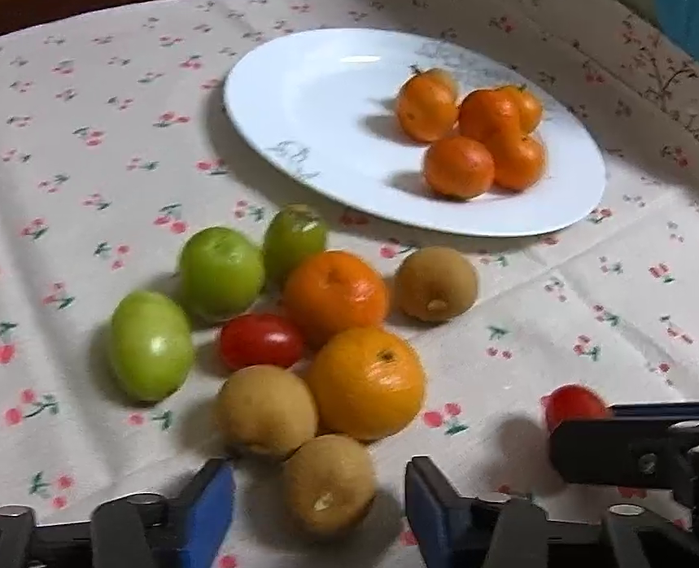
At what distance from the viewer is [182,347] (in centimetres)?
17.6

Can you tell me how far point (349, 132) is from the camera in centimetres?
30.1

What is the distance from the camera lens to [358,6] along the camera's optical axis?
17.47 inches

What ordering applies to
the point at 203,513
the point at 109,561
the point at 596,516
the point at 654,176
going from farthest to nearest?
the point at 654,176
the point at 596,516
the point at 203,513
the point at 109,561

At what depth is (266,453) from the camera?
16.0cm

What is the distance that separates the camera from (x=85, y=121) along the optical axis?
0.919ft

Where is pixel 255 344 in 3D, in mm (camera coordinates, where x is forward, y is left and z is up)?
(186, 29, -19)

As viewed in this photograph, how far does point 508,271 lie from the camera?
0.820ft

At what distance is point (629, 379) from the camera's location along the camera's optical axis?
216 mm

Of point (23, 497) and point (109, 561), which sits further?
point (23, 497)

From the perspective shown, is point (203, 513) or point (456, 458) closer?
point (203, 513)

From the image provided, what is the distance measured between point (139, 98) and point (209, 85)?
0.134ft

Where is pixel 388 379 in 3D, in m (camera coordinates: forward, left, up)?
(0.170, -0.011, -0.027)

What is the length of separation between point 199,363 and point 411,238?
0.105 m

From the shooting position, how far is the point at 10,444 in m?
0.159

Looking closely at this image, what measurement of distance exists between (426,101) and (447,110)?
0.011 meters

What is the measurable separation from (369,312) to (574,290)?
4.20 inches

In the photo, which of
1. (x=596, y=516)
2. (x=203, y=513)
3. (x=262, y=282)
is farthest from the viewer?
(x=262, y=282)

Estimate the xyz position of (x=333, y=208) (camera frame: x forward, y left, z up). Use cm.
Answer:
(25.9, 0.7, 3.2)

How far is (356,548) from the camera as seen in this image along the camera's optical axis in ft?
0.510

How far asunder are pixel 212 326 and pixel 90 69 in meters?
0.207

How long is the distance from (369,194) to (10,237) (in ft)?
0.489

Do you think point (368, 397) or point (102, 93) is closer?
point (368, 397)
